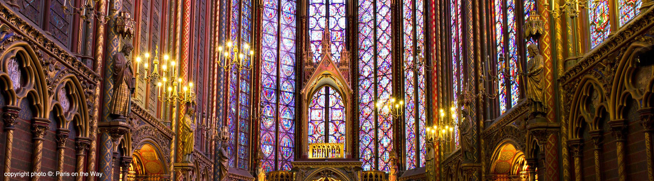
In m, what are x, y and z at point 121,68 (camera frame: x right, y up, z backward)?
(-3.92, 0.41, -13.34)

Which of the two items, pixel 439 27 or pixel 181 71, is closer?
pixel 181 71

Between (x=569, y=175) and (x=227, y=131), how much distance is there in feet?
46.6

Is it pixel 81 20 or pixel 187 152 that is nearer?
pixel 81 20

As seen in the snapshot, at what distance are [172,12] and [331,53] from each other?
1529 centimetres

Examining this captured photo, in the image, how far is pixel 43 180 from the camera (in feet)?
37.6

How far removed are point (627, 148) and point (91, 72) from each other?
31.6ft

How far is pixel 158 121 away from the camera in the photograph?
18172 millimetres

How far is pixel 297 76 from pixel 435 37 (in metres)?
8.76

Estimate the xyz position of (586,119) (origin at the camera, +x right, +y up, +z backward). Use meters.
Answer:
(5.05, -0.55, -13.65)

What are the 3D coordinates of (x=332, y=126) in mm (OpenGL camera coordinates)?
(290, -1747, -34000)

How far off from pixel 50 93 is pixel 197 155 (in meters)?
11.0

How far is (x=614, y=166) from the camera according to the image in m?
12.7

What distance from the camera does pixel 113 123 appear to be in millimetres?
13094

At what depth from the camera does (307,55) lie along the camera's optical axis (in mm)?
32625

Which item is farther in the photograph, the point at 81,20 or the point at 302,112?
the point at 302,112

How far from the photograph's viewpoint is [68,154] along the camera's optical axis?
40.5 feet

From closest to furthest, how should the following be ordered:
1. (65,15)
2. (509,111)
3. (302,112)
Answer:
(65,15), (509,111), (302,112)

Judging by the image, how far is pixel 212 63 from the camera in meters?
25.7

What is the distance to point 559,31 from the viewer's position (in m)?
15.0

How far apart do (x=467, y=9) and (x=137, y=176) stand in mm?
11355

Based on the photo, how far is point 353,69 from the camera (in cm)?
3466

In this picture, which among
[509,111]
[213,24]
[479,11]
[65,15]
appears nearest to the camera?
[65,15]
